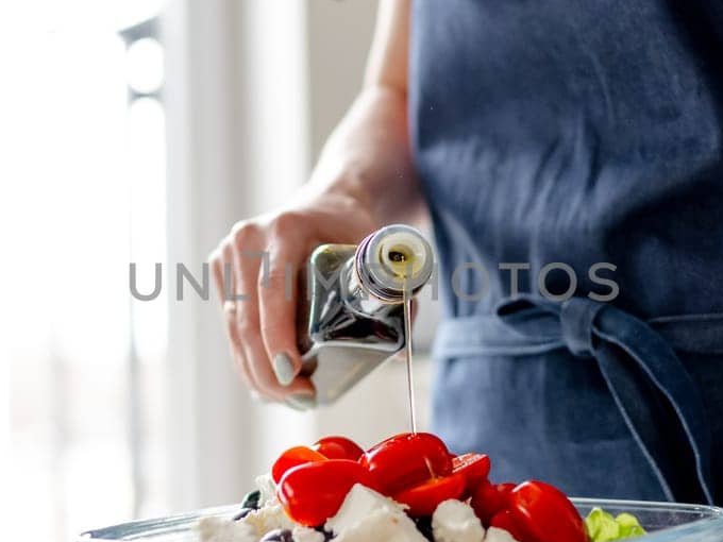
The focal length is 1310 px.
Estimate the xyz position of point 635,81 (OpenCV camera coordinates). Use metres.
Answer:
(0.22, -0.15, 1.04)

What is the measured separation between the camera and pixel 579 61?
1073 mm

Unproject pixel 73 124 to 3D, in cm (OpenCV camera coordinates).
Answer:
(-54, -27, 245)

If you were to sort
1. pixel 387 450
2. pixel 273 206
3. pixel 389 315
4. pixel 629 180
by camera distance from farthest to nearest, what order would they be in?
pixel 273 206
pixel 629 180
pixel 389 315
pixel 387 450

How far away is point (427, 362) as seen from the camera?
218cm

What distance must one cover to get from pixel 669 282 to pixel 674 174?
0.08 metres

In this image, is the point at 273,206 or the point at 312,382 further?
the point at 273,206

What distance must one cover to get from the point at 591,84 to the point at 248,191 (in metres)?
1.33

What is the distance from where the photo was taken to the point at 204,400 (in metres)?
2.30

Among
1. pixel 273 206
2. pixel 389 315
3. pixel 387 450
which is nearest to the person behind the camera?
pixel 387 450

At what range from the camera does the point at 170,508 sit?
232cm

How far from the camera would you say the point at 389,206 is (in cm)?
121

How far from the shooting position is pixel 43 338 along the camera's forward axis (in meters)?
2.41

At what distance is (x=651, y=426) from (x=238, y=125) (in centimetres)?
151

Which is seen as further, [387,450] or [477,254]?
[477,254]

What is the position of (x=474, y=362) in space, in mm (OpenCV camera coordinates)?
(96, 78, 1112)

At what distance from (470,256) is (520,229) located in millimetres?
90

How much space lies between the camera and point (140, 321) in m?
2.58

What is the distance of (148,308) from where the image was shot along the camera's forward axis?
2541 mm

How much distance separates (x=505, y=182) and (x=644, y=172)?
0.45 ft

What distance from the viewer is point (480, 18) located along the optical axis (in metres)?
1.13

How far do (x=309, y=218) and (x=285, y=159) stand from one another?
4.09 ft

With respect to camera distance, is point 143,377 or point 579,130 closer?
point 579,130
